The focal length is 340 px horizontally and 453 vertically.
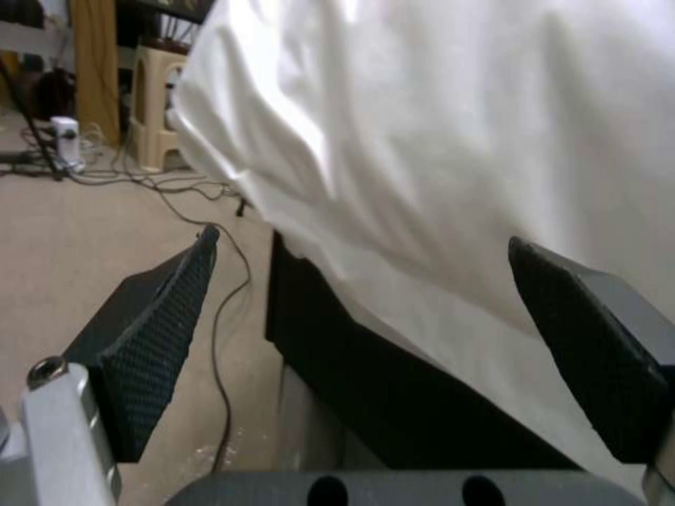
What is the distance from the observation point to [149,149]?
158.4 centimetres

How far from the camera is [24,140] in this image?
5.298ft

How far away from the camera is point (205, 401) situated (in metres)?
0.636

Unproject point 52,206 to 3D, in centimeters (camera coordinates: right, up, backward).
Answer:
(-96.1, 11.9, -114.9)

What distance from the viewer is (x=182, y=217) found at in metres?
1.282

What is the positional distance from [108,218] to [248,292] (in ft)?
1.934

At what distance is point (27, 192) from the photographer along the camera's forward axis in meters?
1.209

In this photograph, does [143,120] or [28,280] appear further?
[143,120]

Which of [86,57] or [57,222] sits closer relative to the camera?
[57,222]

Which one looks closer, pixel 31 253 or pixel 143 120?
pixel 31 253

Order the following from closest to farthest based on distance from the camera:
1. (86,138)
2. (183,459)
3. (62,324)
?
(183,459) < (62,324) < (86,138)

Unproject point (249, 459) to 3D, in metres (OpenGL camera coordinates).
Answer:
(-0.143, -0.253, -0.561)

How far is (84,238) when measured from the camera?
3.388 feet

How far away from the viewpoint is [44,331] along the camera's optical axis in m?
0.708

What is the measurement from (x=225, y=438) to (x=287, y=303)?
0.907 ft

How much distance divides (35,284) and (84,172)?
78.9 cm

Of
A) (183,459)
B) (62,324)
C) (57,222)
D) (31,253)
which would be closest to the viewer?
(183,459)

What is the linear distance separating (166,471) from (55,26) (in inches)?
112.82

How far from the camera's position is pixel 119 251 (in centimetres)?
101.3

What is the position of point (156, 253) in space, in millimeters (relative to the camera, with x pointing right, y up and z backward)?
(-553, 1, -1047)

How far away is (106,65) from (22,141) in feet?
1.513

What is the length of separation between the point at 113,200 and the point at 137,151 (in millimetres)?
407

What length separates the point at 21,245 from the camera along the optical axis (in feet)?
3.088
